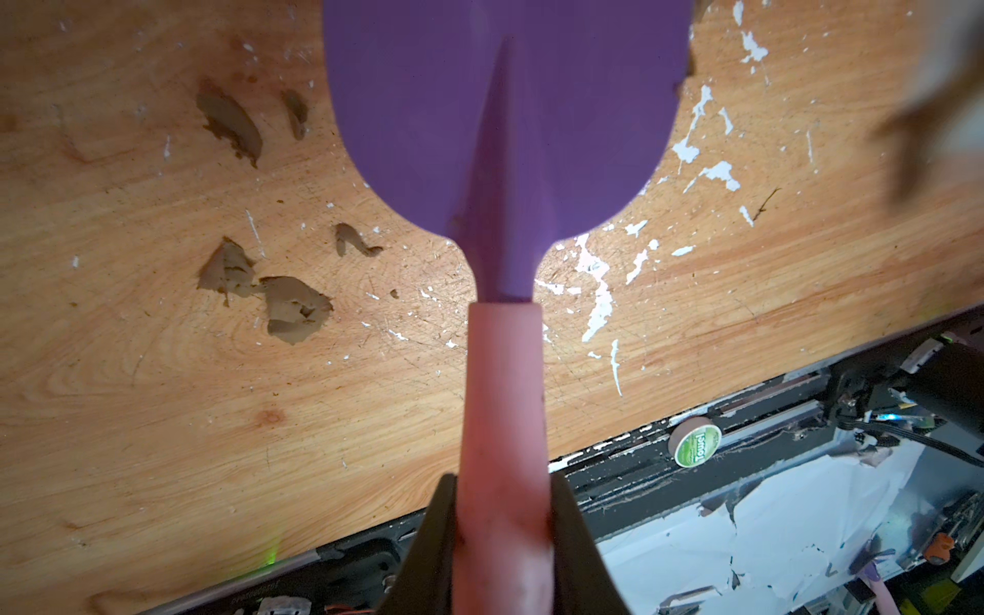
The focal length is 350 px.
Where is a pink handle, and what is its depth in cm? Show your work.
Pixel: (504, 547)
Endpoints: (460, 458), (547, 458)
Size in the image = 547 - 460 = 87 px
Physical size: about 1.7 cm
Distance from the camera = focal length * physical size / size in the image = 350 * 1.7 / 87 = 6.8 cm
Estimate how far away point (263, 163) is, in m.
0.154
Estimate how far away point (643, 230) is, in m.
0.211
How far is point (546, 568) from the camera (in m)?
0.063
